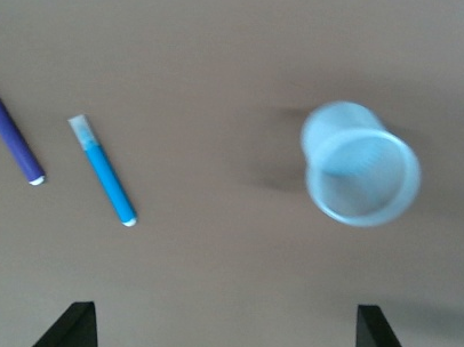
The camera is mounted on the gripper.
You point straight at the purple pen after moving 24.5 centimetres to the left and 5.7 centimetres up.
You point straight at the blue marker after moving 15.4 centimetres to the left and 0.8 centimetres up.
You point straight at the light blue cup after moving 11.8 centimetres to the right and 1.3 centimetres up.
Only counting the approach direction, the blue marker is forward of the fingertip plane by 30.7 centimetres.
